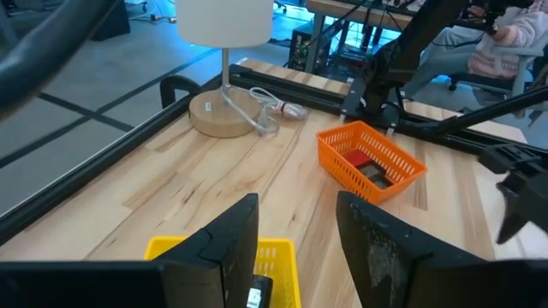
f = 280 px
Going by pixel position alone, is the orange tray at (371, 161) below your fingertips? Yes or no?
no
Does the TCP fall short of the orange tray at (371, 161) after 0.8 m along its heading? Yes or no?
no
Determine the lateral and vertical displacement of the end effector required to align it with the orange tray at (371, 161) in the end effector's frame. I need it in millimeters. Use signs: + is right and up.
[160, -122]
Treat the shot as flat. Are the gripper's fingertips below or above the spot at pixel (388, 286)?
above
